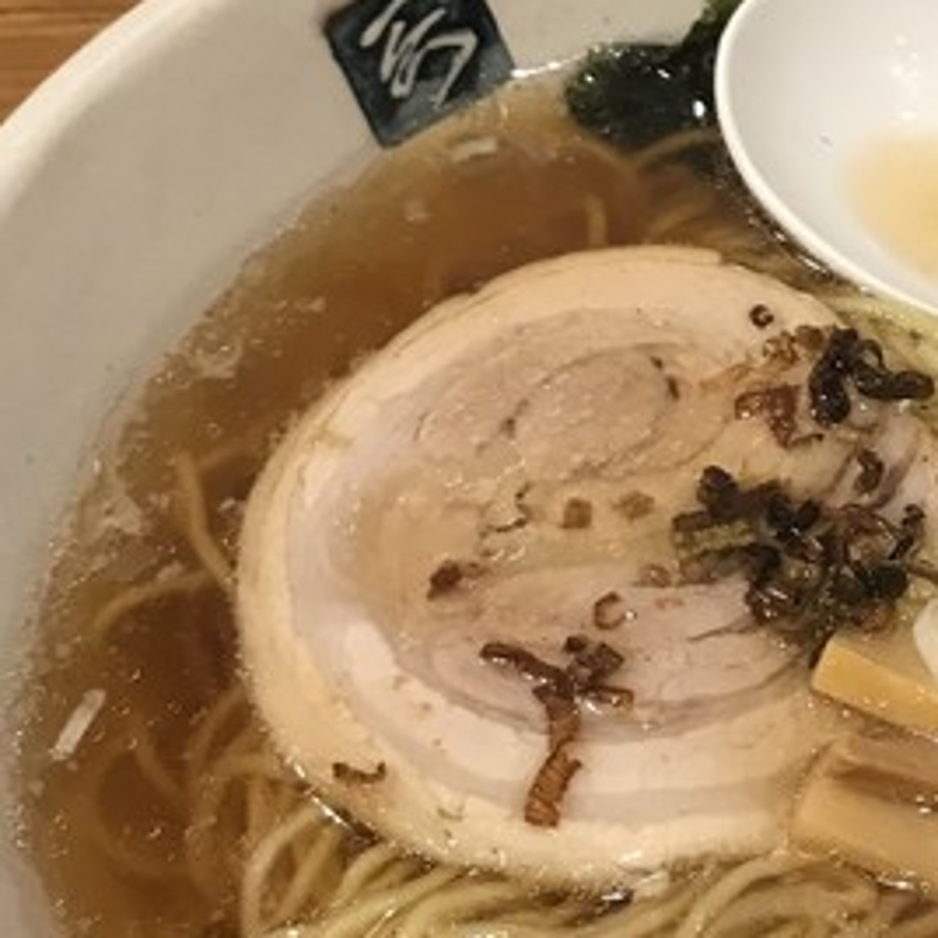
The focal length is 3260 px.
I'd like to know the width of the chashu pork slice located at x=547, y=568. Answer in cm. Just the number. 7.1
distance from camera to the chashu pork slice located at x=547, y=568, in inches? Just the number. 13.9
